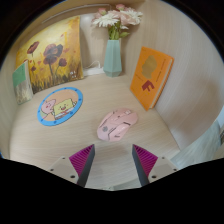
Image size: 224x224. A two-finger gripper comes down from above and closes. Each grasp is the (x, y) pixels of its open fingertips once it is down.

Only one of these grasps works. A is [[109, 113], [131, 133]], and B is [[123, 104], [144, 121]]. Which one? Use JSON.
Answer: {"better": "A", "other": "slips"}

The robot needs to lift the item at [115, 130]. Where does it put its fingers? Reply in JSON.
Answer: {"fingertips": [[103, 116], [126, 139]]}

